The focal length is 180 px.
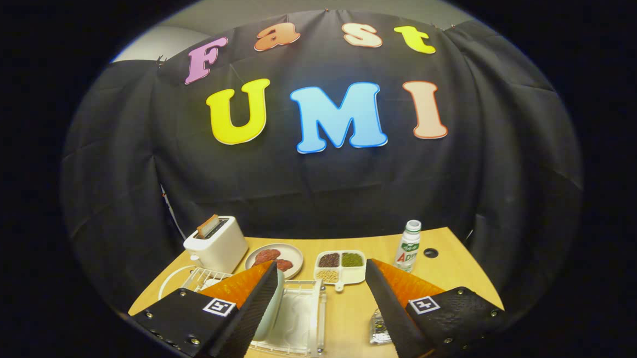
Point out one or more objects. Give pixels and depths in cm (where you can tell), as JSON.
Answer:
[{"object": "white wire basket", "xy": [205, 277]}, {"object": "pale plate", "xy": [273, 312]}, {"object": "clear dish rack", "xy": [304, 323]}, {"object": "white toaster", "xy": [218, 244], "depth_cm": 43.7}, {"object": "bottle", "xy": [409, 245], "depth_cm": 36.4}]

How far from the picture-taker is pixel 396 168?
0.662m

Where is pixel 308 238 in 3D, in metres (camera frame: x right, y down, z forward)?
(-0.048, 0.306, 0.763)

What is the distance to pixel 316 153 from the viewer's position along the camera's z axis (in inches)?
26.36

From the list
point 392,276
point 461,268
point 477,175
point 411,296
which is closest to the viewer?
point 411,296

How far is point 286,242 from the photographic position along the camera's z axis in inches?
25.83

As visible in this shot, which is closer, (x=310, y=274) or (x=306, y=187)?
(x=310, y=274)

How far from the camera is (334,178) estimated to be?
27.16 inches

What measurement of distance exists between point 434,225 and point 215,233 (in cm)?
90.5

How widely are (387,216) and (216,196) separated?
2.531 feet

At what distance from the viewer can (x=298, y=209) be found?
730 mm

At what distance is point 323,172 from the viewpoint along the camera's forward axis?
0.687m

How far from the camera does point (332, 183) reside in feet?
2.283

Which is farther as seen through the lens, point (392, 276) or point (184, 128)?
point (184, 128)

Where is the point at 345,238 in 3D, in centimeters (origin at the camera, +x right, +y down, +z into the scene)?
(11.9, 30.1, 75.2)

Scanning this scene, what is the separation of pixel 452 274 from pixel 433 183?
44.7cm

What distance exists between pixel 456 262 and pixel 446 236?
0.176 m

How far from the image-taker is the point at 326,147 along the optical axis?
66.2 cm
